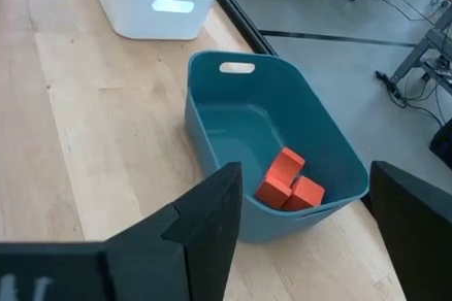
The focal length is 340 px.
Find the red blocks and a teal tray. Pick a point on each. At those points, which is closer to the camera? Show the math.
Red blocks: at (287, 182), depth ≈ 35.6 cm
Teal tray: at (271, 157), depth ≈ 40.1 cm
Depths: 35.6 < 40.1
Answer: red blocks
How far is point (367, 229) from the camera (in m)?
0.389
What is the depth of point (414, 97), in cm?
267.7
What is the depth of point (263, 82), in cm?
42.3
